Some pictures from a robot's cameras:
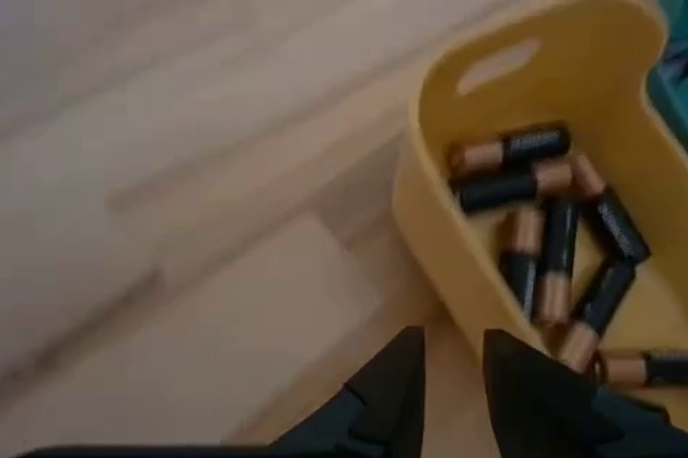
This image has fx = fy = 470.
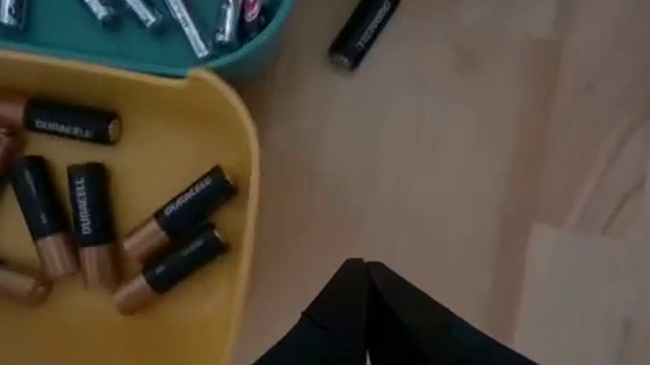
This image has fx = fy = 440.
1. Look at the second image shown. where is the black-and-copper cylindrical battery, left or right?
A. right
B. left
B
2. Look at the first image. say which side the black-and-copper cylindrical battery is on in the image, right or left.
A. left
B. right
B
